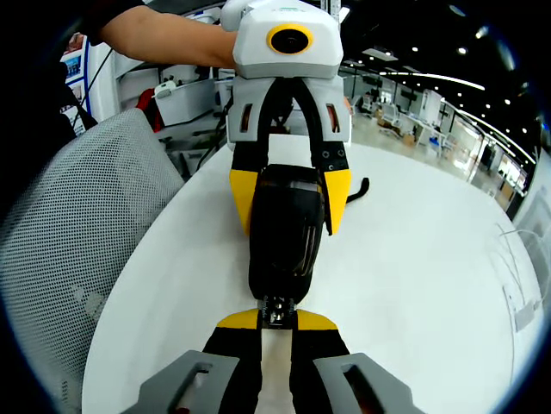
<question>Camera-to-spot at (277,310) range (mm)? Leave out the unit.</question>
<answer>110</answer>
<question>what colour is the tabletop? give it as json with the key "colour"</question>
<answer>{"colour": "white"}</answer>
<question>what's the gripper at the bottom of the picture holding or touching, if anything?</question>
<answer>the end of a shiny black object</answer>
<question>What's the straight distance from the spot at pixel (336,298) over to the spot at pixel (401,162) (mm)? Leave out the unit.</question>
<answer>424</answer>
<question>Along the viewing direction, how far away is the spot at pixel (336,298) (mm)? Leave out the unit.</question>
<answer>137</answer>
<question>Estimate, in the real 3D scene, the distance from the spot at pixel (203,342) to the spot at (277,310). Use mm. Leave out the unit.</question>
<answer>64</answer>
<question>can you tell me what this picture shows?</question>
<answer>a wide-angle view of two yellow-tipped grippers at either end of a dark, glossy object over a white table, with a mesh chair on the left and an open office behind.</answer>
